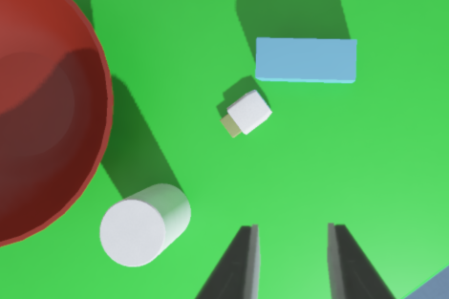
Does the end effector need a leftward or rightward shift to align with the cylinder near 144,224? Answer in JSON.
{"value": "left"}
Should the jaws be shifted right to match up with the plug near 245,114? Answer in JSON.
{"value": false}
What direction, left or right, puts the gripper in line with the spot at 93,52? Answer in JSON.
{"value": "left"}
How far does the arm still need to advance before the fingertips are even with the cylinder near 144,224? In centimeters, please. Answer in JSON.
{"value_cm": 10.2}
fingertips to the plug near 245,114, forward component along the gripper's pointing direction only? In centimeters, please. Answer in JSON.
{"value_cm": 16.2}
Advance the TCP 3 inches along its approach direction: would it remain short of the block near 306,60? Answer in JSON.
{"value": true}
